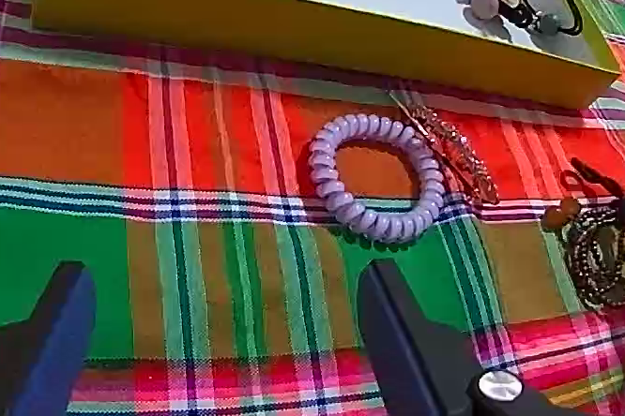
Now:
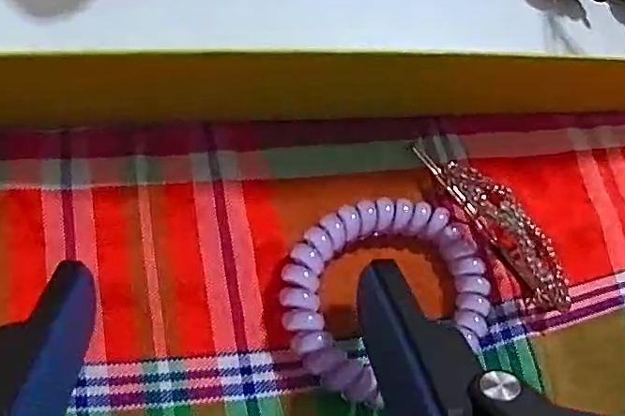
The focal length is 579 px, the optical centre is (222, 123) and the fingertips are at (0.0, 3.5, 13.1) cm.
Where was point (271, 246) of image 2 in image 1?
[300, 136]
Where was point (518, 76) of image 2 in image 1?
[462, 50]
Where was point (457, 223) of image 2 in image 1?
[419, 137]
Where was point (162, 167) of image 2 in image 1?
[228, 76]
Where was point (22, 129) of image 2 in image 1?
[133, 39]
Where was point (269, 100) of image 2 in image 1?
[303, 43]
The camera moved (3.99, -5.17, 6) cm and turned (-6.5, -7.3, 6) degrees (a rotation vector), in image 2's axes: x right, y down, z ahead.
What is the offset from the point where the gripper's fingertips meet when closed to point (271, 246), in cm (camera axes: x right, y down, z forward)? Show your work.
In image 1: (300, 136)
Lens distortion: small
Without the rotation = (300, 136) rotated by (6.5, 7.3, -6) degrees = (375, 57)
Disparity in y = 57 - 246 = -189 px
Pixels from centre = 57 - 123 = -66 px
Depth = (focal length * move down - pixels from centre * move ahead) / disparity = (579 * (-5.17) - (-66) * 6) / (-189) = (-2993.43 - (-396)) / (-189) = -2597.43 / (-189) = 13.7 cm
Right of the camera = (x - centre x) * depth / focal length = (271 - 222) * 13.7 / 579 = 1.2 cm
Down from the camera = (y - centre y) * depth / focal length = (246 - 123) * 13.7 / 579 = 2.9 cm
From the fingertips = (right, down, depth) - fingertips = (1.2, 2.9, 13.7) - (0.0, 3.5, 13.1) = (1.2, -0.6, 0.6) cm
Between the fingers? maybe
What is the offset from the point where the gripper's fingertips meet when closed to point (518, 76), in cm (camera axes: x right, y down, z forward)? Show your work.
In image 1: (462, 50)
Lens distortion: large, but it has little effect on this depth
Without the rotation = (462, 50) rotated by (6.5, 7.3, -6) degrees = (547, -56)
Disparity in y = -56 - 76 = -132 px
Pixels from centre = -56 - 123 = -179 px
Depth = (focal length * move down - pixels from centre * move ahead) / disparity = (579 * (-5.17) - (-179) * 6) / (-132) = (-2993.43 - (-1074)) / (-132) = -1919.43 / (-132) = 14.5 cm
Right of the camera ~ 8.2 cm
Down from the camera ~ -1.3 cm
From the fingertips = (right, down, depth) - fingertips = (8.2, -1.3, 14.5) - (0.0, 3.5, 13.1) = (8.2, -4.8, 1.4) cm
Between the fingers? no
